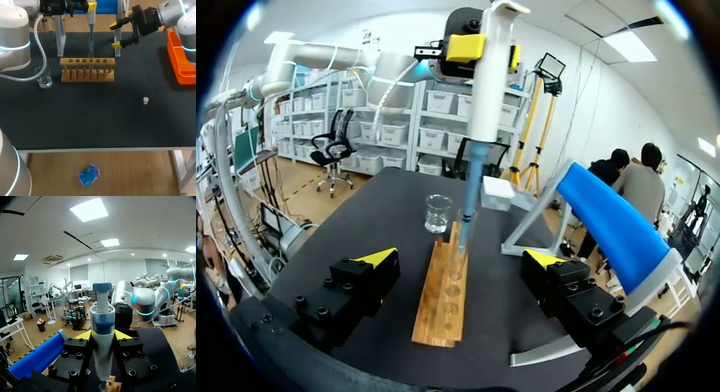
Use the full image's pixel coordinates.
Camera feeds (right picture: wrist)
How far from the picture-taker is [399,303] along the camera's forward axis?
24.8cm

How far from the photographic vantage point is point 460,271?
235mm

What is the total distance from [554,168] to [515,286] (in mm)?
2482

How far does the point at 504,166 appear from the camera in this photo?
6.469 ft

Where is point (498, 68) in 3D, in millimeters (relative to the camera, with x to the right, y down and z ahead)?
(28, -91, 103)

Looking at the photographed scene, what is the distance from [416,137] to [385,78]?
164.8 centimetres

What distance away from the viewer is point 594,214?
19.4 cm

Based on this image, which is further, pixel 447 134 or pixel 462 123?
pixel 462 123

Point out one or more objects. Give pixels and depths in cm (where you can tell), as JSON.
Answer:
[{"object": "clear test tube", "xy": [462, 236]}, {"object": "rack", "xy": [443, 286], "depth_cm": 22.2}, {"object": "small white box", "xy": [498, 192], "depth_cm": 57.2}]

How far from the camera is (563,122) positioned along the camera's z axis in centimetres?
202.9

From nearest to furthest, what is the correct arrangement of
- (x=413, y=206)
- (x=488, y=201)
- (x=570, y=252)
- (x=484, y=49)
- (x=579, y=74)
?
(x=484, y=49)
(x=413, y=206)
(x=488, y=201)
(x=570, y=252)
(x=579, y=74)

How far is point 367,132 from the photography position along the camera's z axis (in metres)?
1.80

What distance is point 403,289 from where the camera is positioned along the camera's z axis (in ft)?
0.91

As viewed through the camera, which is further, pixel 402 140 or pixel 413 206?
pixel 402 140

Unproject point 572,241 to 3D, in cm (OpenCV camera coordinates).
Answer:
(133.7, 60.3, 171.7)

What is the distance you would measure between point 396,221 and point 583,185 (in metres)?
0.45

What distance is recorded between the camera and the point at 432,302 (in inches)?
10.11

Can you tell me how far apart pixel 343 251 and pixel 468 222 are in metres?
0.32
